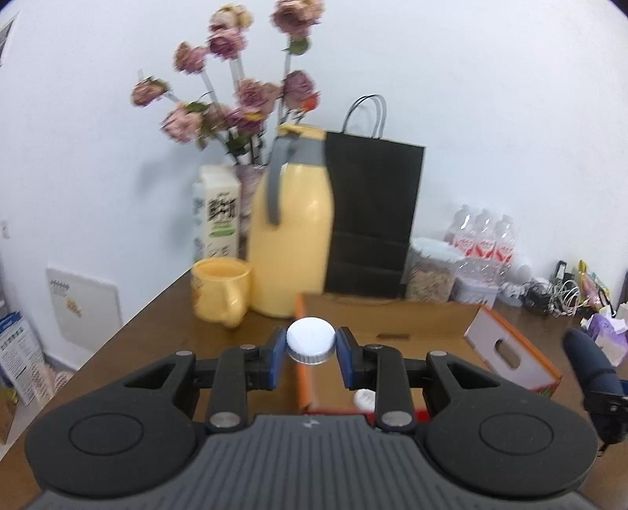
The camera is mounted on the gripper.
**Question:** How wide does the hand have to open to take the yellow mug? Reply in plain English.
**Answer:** Best guess: 9 cm.

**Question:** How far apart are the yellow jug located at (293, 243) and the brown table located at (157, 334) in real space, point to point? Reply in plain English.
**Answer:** They're about 25 cm apart.

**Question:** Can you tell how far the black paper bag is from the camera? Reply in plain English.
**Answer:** Maybe 57 cm.

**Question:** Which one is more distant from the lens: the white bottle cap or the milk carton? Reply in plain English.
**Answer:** The milk carton sits farther back.

